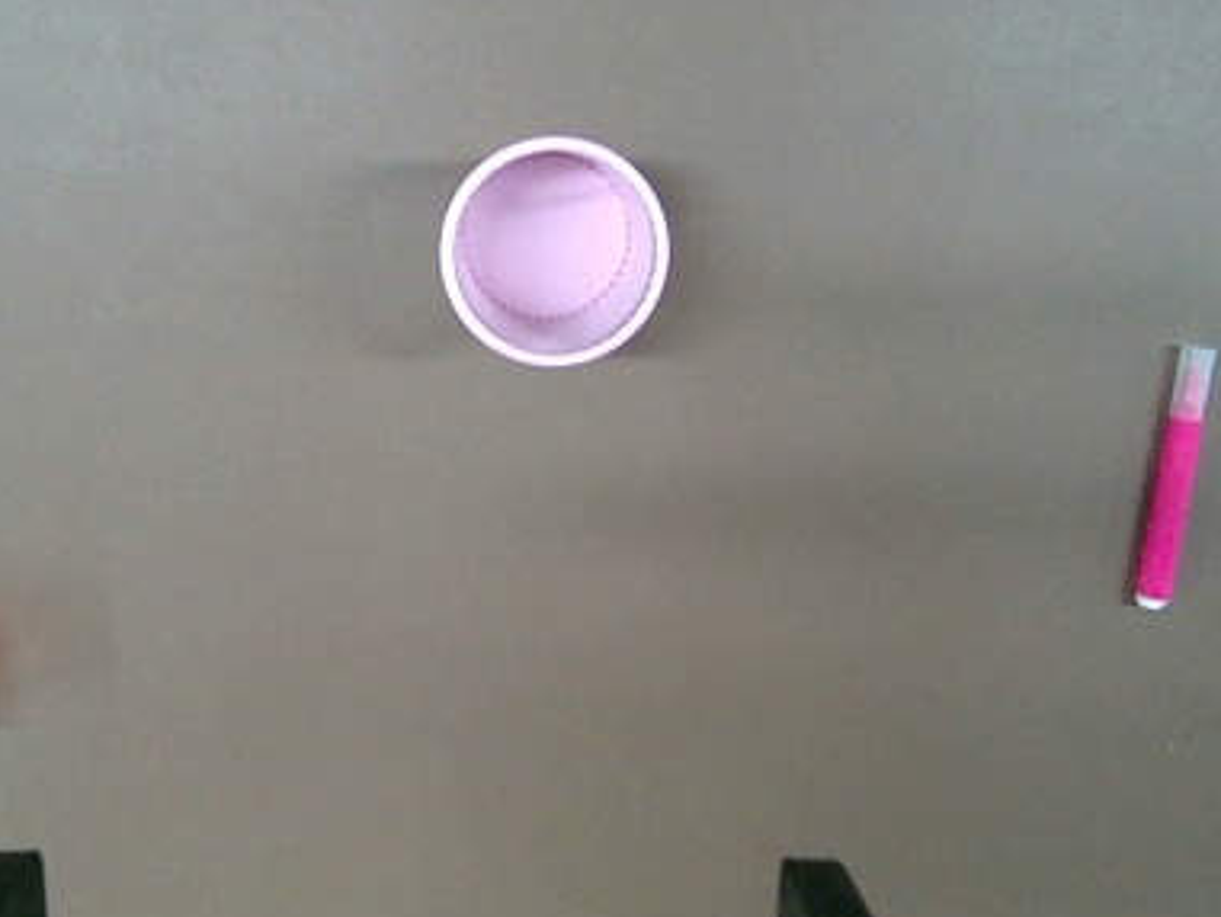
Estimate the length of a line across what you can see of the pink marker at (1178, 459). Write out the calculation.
Real size ~ 12.9 cm
Edge pixels: (1152, 608), (1198, 346)
Apparent size = sqrt((1198 - 1152)**2 + (608 - 346)**2) = 266 px
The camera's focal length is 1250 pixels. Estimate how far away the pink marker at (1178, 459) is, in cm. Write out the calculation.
Distance from the camera = focal length * real size / apparent size = 1250 * 12.9 / 266 = 60.6 cm
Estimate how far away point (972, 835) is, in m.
0.650
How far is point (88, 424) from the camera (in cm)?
60.2
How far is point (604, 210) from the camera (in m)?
0.562
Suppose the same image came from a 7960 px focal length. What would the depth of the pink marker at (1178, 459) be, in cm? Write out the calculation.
Distance from the camera = focal length * real size / apparent size = 7960 * 12.9 / 266 = 386.0 cm
